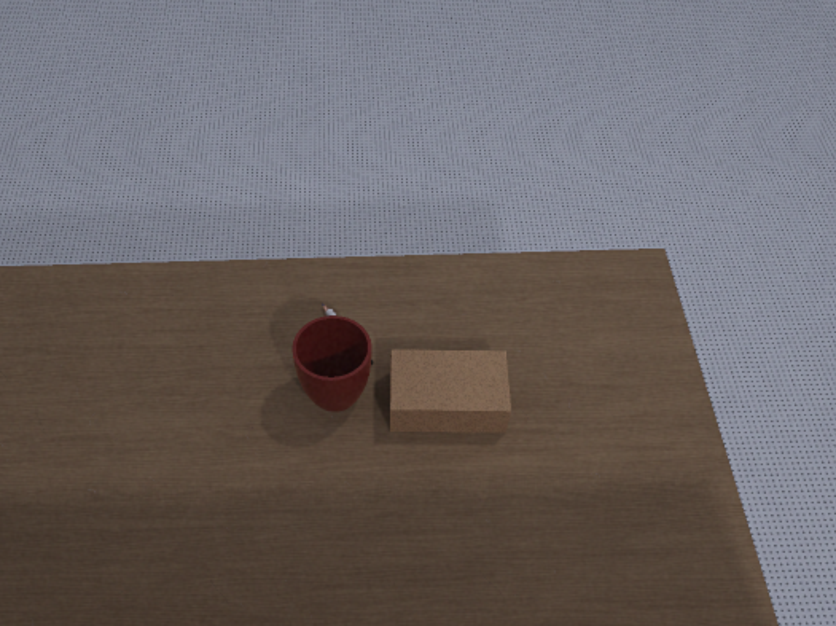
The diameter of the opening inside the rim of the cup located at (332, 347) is 8.6 centimetres.
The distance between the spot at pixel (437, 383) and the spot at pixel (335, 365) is 14.4 centimetres.
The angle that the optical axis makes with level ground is 52°.
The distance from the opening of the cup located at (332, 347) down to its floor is 9.2 centimetres.
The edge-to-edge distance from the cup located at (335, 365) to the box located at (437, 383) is 2.6 centimetres.
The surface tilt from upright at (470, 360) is 90°.
